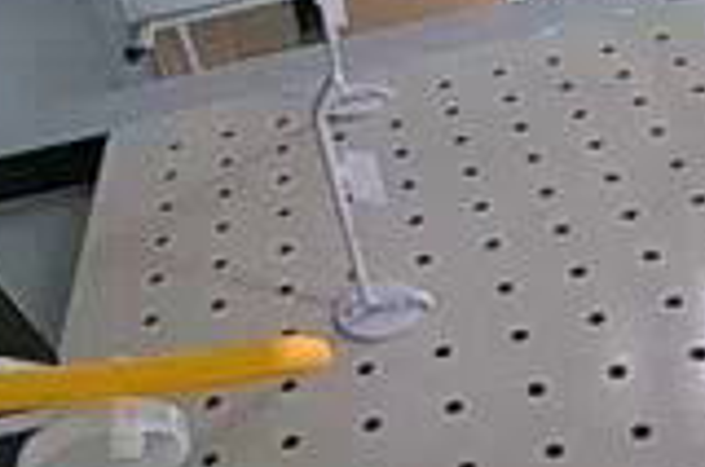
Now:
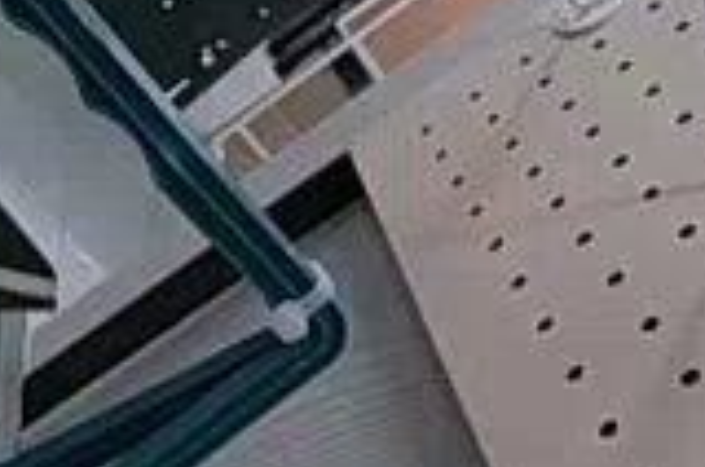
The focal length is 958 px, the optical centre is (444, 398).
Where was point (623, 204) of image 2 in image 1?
[262, 289]
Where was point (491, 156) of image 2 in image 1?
[203, 196]
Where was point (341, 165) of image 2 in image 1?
[99, 143]
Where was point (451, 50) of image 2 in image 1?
[259, 76]
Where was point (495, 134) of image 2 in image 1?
[219, 178]
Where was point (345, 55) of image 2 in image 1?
out of view
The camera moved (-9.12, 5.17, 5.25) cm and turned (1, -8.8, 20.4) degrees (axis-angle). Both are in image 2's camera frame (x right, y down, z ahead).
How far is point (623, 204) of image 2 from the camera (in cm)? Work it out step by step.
Same point in image 1: (262, 289)
Lens distortion: small
Without the rotation = (262, 289) rotated by (-1, 8.8, -20.4) degrees = (385, 351)
Disparity in x = 385 − 623 = -238 px
Pixels from centre = 385 − 444 = -59 px
Depth = (focal length × move right − pixels from centre × move ahead) ÷ disparity = (958 × (-9.12) − (-59) × 5.25) ÷ (-238) = (-8736.96 − (-309.75)) ÷ (-238) = -8427.21 ÷ (-238) = 35.4 cm
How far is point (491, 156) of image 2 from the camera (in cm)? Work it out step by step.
Same point in image 1: (203, 196)
Lens distortion: small
Without the rotation = (203, 196) rotated by (-1, 8.8, -20.4) degrees = (302, 287)
Disparity in x = 302 − 491 = -189 px
Pixels from centre = 302 − 444 = -142 px
Depth = (focal length × move right − pixels from centre × move ahead) ÷ disparity = (958 × (-9.12) − (-142) × 5.25) ÷ (-189) = (-8736.96 − (-745.5)) ÷ (-189) = -7991.46 ÷ (-189) = 42.3 cm
